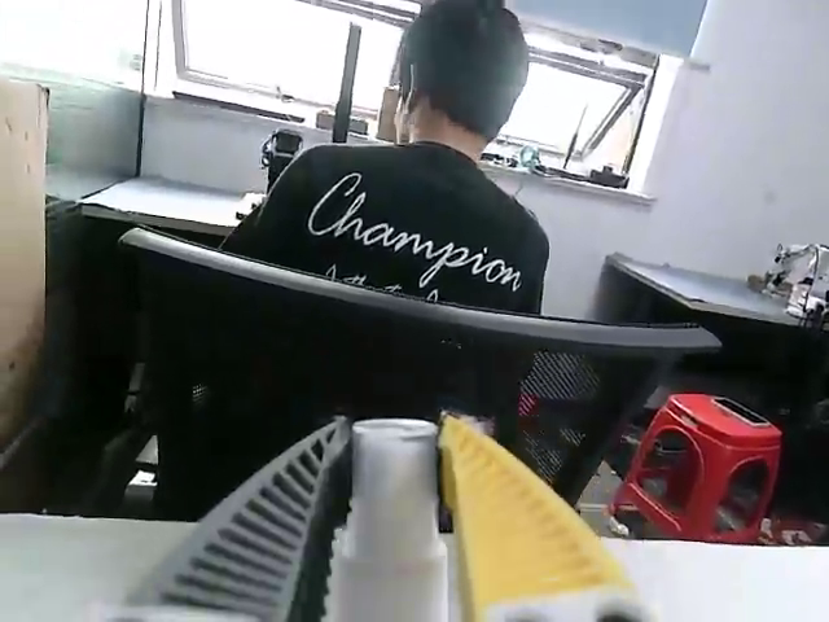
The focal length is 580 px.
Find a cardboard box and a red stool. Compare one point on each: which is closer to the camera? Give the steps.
Cardboard box: at (21, 97), depth ≈ 82.3 cm
Red stool: at (692, 491), depth ≈ 138.9 cm
Compare the depths: 82.3 < 138.9
Answer: cardboard box
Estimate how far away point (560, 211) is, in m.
1.71
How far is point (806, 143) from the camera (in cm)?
176.6
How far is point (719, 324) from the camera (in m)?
1.59
